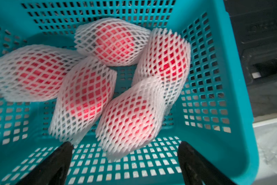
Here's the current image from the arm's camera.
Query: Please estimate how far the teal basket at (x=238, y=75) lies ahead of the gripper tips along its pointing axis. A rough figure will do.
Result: 7cm
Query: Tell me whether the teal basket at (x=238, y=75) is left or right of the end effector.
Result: Right
